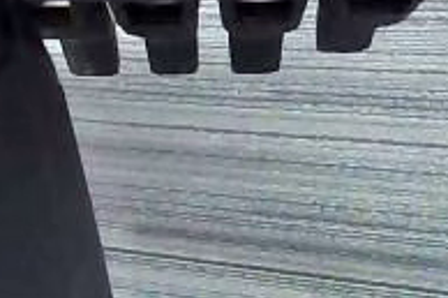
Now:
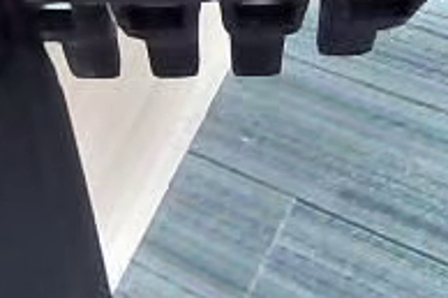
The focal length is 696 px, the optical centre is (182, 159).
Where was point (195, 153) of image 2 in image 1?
out of view
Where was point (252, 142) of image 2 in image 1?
hidden
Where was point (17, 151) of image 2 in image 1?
on the gripper
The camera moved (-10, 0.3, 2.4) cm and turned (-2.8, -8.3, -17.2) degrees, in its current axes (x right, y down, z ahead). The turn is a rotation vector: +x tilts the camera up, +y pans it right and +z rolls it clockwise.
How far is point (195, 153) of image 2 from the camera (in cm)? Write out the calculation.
Same point in image 1: out of view, so can't triangulate
Depth ≈ 65.2 cm
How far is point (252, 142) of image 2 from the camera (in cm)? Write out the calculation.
Same point in image 1: hidden, so can't triangulate
Depth ≈ 63.6 cm
